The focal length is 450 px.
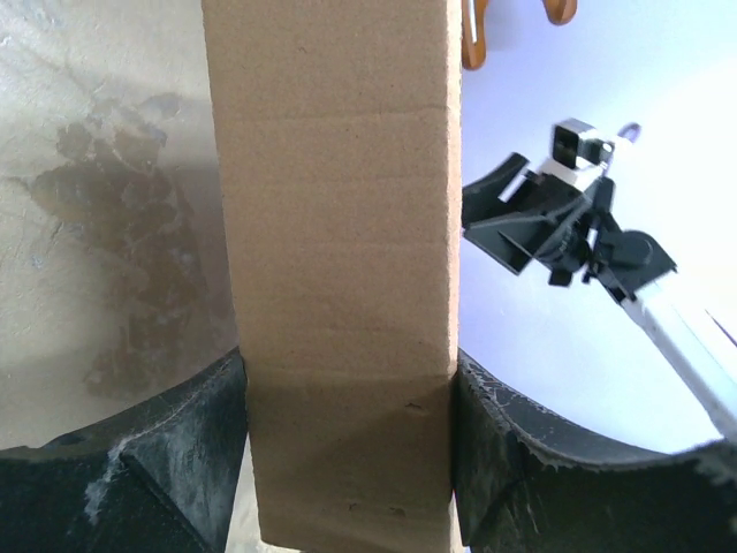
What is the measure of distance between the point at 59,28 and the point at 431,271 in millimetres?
203

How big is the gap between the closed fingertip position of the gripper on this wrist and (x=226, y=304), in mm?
174

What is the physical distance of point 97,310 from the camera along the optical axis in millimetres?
202

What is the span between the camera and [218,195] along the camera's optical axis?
297mm

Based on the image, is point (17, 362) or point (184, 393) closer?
point (184, 393)

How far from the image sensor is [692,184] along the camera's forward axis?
0.689 m

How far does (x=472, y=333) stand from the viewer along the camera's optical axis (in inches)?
30.97

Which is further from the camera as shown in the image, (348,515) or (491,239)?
(491,239)

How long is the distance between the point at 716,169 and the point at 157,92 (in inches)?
30.75

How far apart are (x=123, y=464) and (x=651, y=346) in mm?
805

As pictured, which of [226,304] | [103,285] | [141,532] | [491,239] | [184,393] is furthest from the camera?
[491,239]

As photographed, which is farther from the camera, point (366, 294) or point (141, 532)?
point (366, 294)

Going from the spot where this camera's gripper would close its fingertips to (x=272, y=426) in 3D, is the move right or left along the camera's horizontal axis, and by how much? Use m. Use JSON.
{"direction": "left", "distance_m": 0.022}

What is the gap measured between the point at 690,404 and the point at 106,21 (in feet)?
2.795

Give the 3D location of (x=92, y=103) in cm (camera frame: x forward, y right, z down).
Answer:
(20.7, -13.2, -8.3)

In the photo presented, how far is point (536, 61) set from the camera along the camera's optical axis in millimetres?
747

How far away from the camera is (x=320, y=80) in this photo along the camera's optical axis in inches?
4.42

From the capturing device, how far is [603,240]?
19.13 inches

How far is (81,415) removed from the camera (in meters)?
0.191

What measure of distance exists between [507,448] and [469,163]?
2.463 feet

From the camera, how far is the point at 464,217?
48.6 centimetres

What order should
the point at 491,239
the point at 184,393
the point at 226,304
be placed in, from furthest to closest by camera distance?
the point at 491,239 → the point at 226,304 → the point at 184,393

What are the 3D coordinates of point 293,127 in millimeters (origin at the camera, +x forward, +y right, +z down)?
(116, -21, -40)

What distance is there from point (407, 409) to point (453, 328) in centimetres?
2.5

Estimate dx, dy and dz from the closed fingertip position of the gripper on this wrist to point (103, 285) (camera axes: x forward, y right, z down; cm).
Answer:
(5.8, -11.8, -2.3)

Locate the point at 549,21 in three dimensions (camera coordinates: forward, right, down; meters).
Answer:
(0.672, 0.266, -0.392)

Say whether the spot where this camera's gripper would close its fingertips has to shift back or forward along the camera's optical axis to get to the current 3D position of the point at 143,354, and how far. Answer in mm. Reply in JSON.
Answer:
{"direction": "forward", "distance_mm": 78}
